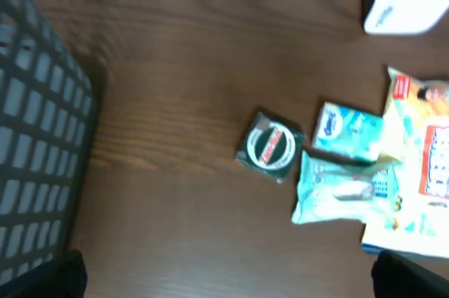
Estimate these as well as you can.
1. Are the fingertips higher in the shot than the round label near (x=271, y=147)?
no
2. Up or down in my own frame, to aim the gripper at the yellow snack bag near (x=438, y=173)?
down
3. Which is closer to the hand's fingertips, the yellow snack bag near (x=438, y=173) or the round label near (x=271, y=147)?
round label
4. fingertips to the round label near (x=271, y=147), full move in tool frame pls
5.3 cm to the right, 6.2 cm down, 24.6 cm forward
